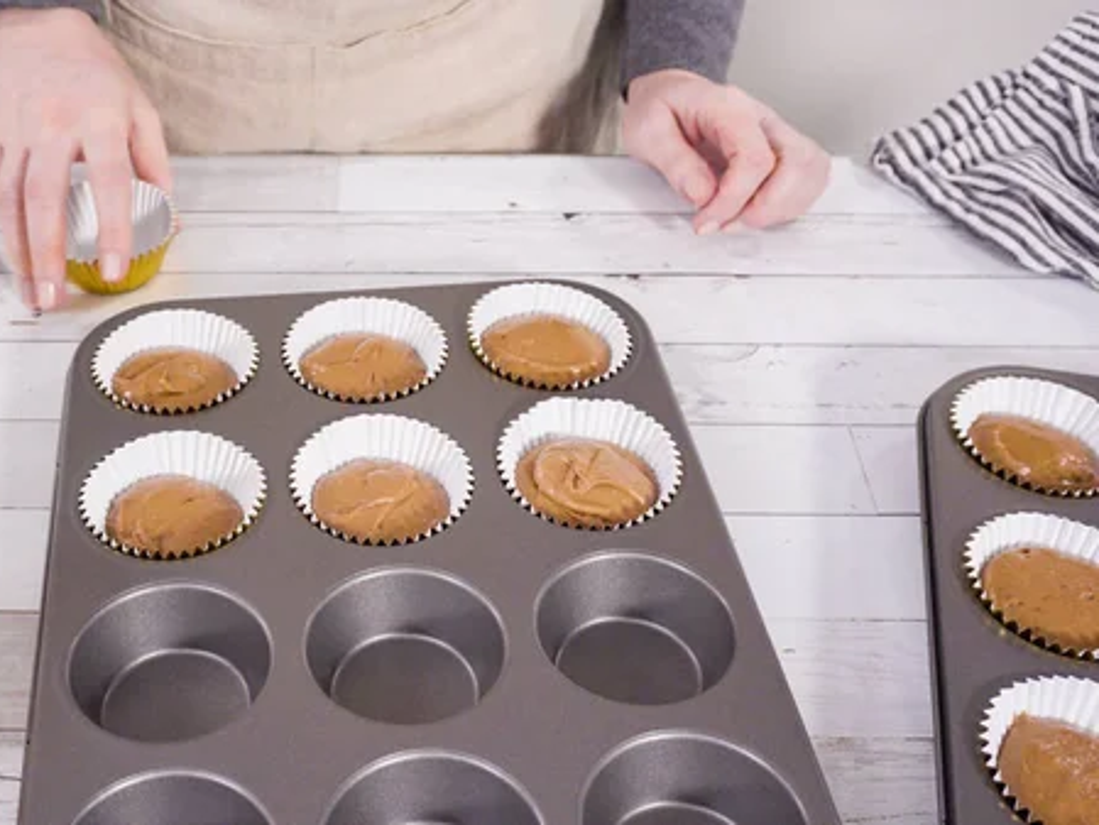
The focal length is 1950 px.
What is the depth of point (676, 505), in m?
0.693
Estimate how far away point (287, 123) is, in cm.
93.5
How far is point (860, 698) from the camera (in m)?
0.666
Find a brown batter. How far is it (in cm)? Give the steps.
Location: (380, 500)
Opposite edges: (314, 495), (449, 505)
Span in the image = sqrt((449 - 314)^2 + (505 - 495)^2) = 135 px
Real span: about 4.9 cm
Distance from the camera = focal length * real span / span in the image = 1950 * 4.9 / 135 = 70.8 cm
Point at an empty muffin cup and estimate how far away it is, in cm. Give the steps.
Location: (170, 662)
Opposite edges: (69, 684), (270, 642)
Span in the image = sqrt((270 - 69)^2 + (684 - 642)^2) = 205 px
Real span: about 7.1 cm
Distance from the camera = focal length * real span / span in the image = 1950 * 7.1 / 205 = 67.5 cm
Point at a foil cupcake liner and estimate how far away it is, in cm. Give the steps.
Location: (172, 461)
Opposite edges: (79, 490), (260, 468)
Span in the image = sqrt((260 - 79)^2 + (490 - 468)^2) = 182 px
Real span: about 6.7 cm
Distance from the camera = focal length * real span / span in the image = 1950 * 6.7 / 182 = 71.8 cm
